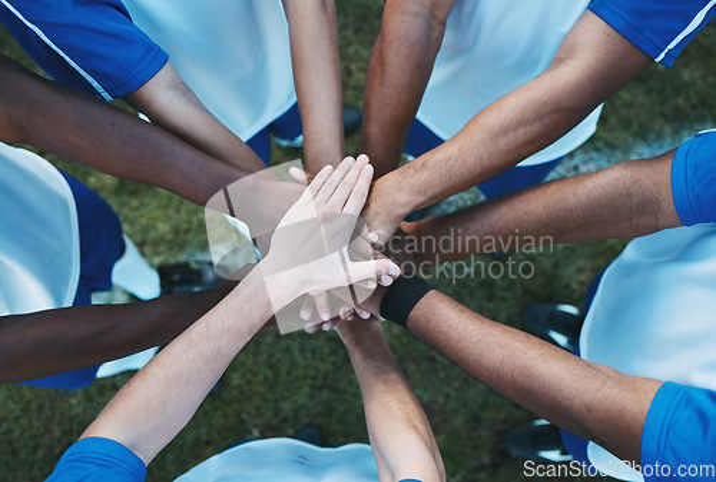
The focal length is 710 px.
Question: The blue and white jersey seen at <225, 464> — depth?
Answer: about 112.1 centimeters

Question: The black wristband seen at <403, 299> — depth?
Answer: about 102.8 centimeters

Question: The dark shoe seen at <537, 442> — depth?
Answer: about 139.2 centimeters

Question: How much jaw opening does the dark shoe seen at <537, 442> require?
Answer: about 8.1 centimeters

